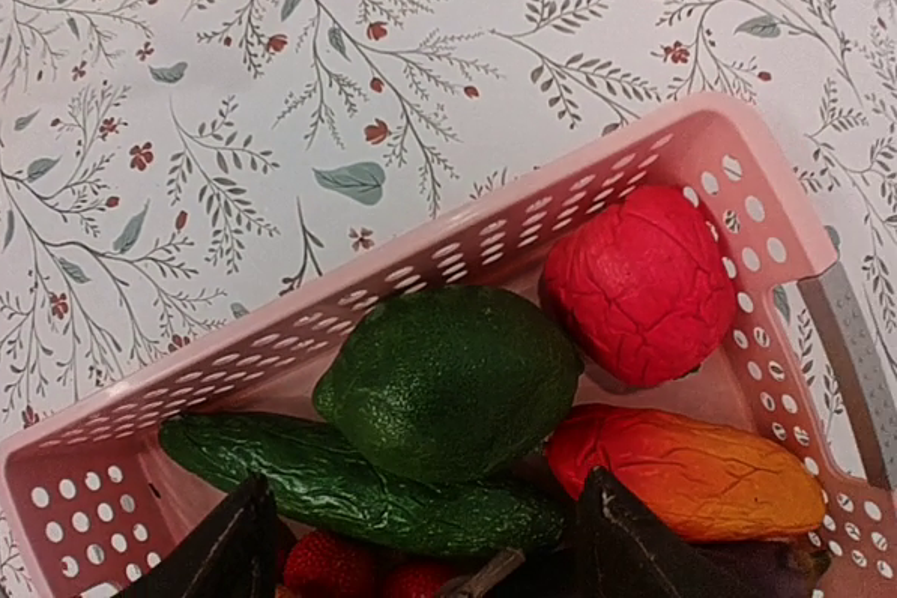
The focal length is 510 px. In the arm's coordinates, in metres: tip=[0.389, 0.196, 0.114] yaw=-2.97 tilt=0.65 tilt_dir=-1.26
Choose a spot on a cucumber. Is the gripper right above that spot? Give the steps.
Cucumber: at (323, 484)
Spot straight below the gripper: (442, 447)
Offset right in the picture ≈ -0.043 m
Offset up in the picture ≈ -0.019 m
Picture right, in the arm's axes = (cos(yaw), sin(yaw)) = (cos(-2.97), sin(-2.97)) = (-0.985, -0.171)
Picture up, in the arm's axes = (-sin(yaw), cos(yaw)) = (0.171, -0.985)
Move = offset right · picture right + offset up · picture up = -0.043 · (-0.985, -0.171) + (-0.019) · (0.171, -0.985) = (0.039, 0.026) m
New position = tip + move = (0.389, 0.196) + (0.039, 0.026) = (0.428, 0.222) m
Distance to move = √(0.039² + 0.026²) = 0.047 m
Lined up (within 0.02 m)? 0.047 ≥ 0.02, so no
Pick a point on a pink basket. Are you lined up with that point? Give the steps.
Pink basket: at (96, 504)
Spot straight below the gripper: (442, 447)
Offset right in the picture ≈ -0.148 m
Offset up in the picture ≈ -0.042 m
Picture right, in the arm's axes = (cos(yaw), sin(yaw)) = (cos(-2.97), sin(-2.97)) = (-0.985, -0.171)
Picture up, in the arm's axes = (-sin(yaw), cos(yaw)) = (0.171, -0.985)
Move = offset right · picture right + offset up · picture up = -0.148 · (-0.985, -0.171) + (-0.042) · (0.171, -0.985) = (0.139, 0.067) m
New position = tip + move = (0.389, 0.196) + (0.139, 0.067) = (0.528, 0.263) m
Distance to move = √(0.139² + 0.067²) = 0.154 m
Lined up (within 0.02 m)? 0.154 ≥ 0.02, so no
